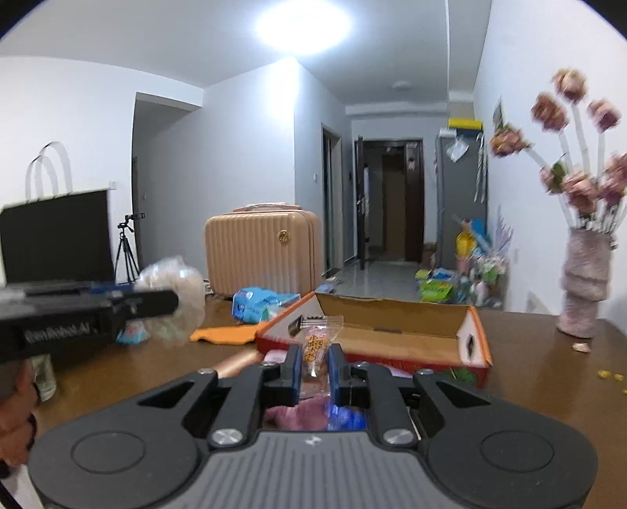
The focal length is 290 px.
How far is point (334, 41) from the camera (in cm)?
218.4
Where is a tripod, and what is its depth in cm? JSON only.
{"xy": [129, 260], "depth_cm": 233.8}
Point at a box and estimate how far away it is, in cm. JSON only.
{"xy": [408, 336], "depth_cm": 54.1}
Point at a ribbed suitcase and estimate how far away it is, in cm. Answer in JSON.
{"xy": [264, 244], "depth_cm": 70.7}
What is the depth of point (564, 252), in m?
0.89
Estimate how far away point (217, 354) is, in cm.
49.7
